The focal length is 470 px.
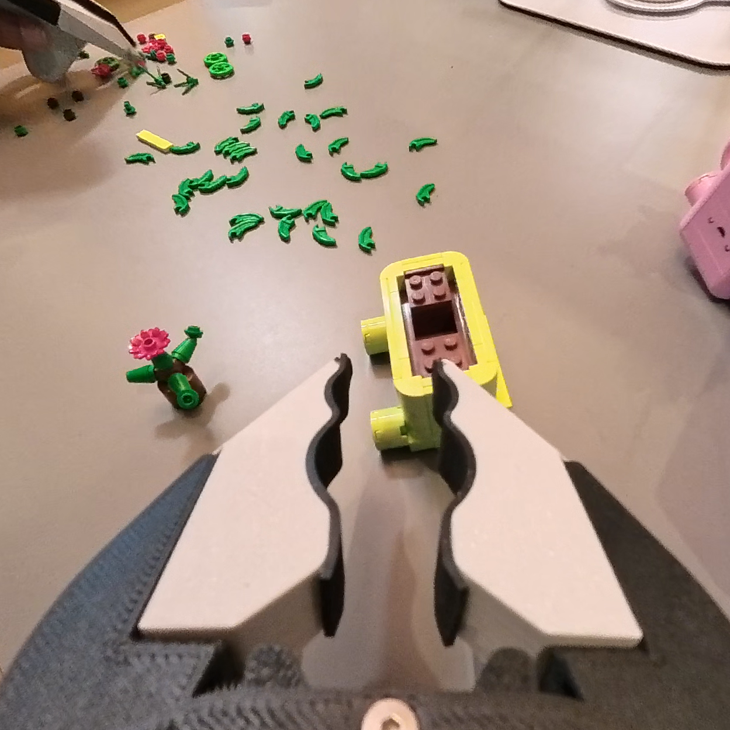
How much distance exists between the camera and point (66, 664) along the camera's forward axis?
58 mm

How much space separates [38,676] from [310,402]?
66mm

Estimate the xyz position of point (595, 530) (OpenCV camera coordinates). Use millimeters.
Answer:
(38, 28, 73)

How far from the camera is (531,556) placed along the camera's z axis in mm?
69

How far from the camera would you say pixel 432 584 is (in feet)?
0.505

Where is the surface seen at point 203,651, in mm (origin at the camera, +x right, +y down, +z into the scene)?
(-21, 38, 59)

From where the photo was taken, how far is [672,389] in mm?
190

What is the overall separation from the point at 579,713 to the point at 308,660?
12.1 cm

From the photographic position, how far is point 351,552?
0.537 ft

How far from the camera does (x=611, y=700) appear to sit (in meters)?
0.051

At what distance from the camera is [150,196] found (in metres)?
0.309

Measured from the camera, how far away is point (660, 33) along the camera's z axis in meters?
0.373

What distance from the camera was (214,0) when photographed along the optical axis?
0.497 metres

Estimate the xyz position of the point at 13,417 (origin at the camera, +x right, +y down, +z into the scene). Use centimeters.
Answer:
(-15.3, 2.6, 21.6)

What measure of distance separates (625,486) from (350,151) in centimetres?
26.1
